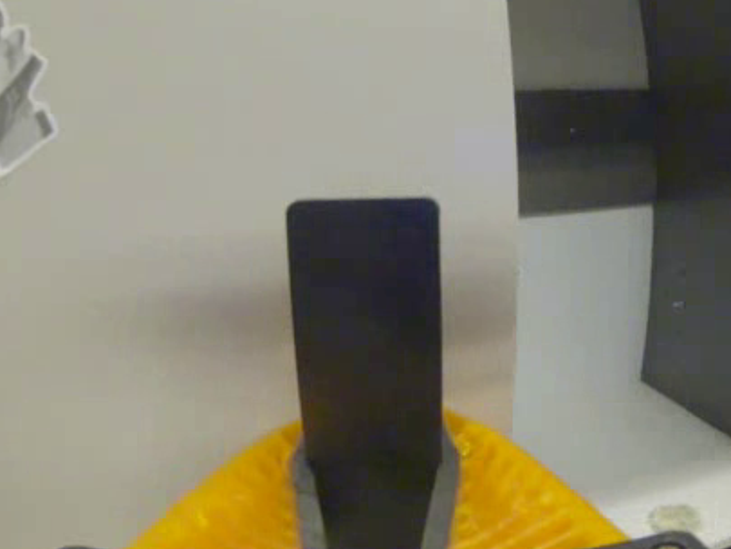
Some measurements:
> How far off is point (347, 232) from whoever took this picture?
Point (347, 232) lies at roughly 11.7 centimeters from the camera.
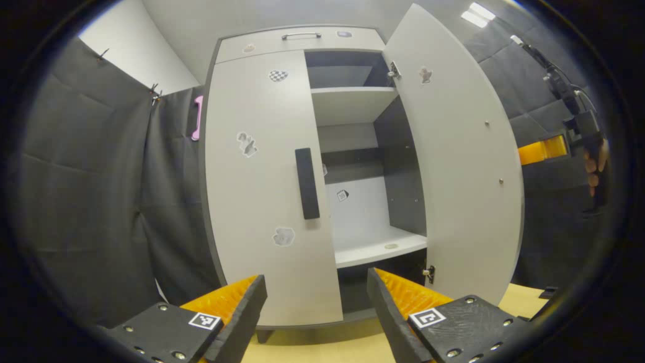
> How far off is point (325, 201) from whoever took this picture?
Point (325, 201) lies at roughly 44.7 centimeters from the camera.
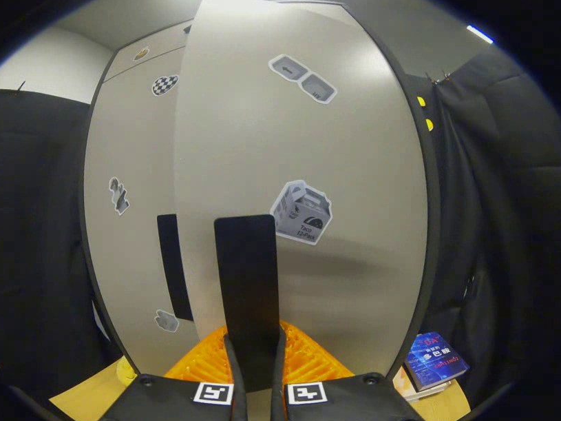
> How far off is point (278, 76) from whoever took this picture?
Point (278, 76) lies at roughly 14.0 centimeters from the camera.
